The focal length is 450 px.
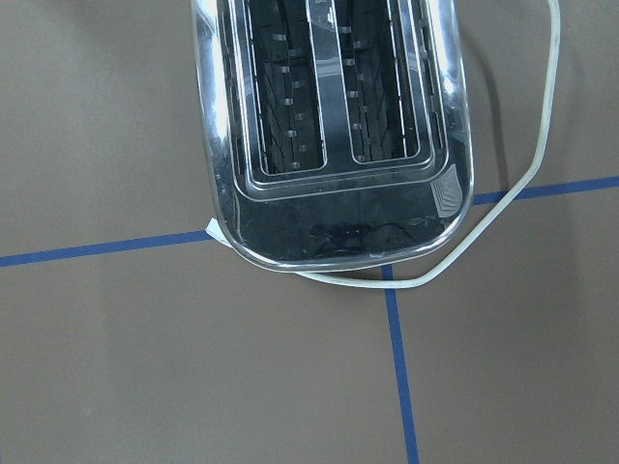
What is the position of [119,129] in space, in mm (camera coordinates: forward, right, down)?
(459, -195, -108)

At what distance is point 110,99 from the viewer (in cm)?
46.3

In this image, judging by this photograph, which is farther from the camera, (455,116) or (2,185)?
(2,185)

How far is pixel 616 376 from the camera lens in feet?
1.34

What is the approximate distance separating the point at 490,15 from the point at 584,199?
20.1cm

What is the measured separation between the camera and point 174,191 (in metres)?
0.45

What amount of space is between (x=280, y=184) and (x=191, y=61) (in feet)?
0.90

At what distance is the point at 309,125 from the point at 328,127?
98mm

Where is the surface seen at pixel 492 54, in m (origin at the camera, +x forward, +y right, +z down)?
(0.439, 0.179, -0.176)

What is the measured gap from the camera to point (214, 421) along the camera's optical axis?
43.1cm

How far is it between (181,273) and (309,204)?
23.6cm

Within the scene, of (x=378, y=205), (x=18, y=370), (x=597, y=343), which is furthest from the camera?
(x=18, y=370)

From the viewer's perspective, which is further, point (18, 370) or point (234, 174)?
point (18, 370)

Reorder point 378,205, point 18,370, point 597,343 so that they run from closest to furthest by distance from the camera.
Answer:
point 378,205
point 597,343
point 18,370

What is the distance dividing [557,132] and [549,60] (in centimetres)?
6.9

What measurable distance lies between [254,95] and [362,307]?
236 millimetres

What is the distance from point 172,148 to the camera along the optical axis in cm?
45.4

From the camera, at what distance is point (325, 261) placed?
254 millimetres

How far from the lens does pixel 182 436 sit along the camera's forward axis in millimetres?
432

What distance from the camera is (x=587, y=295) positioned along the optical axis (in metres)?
0.42

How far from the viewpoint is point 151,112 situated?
458 mm

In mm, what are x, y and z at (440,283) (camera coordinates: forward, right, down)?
(426, 124, 47)

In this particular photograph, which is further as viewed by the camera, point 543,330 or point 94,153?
point 94,153
